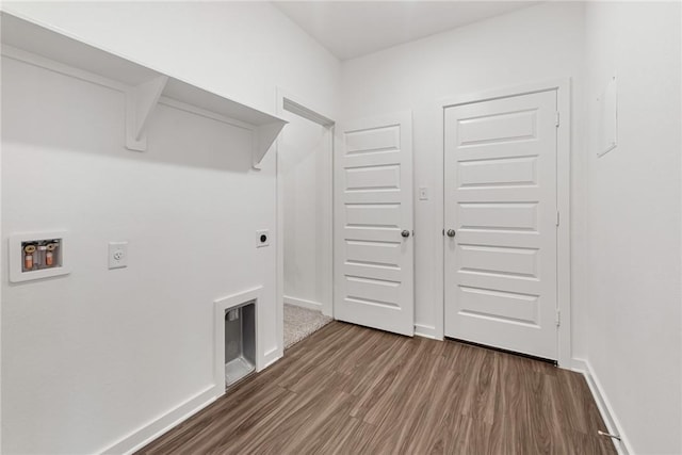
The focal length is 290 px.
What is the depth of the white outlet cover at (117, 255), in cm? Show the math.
Endpoints: (117, 241), (117, 268)
Physical size ~ 12.3 cm
Size in the image = 268 - 241 = 27 px
Depth = focal length * physical size / size in the image = 290 * 12.3 / 27 = 132.1 cm
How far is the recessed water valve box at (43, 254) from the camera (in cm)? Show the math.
Endpoints: (8, 258), (69, 258)
Physical size ~ 23.6 cm
Size in the image = 69 - 8 = 61 px
Depth = focal length * physical size / size in the image = 290 * 23.6 / 61 = 112.2 cm
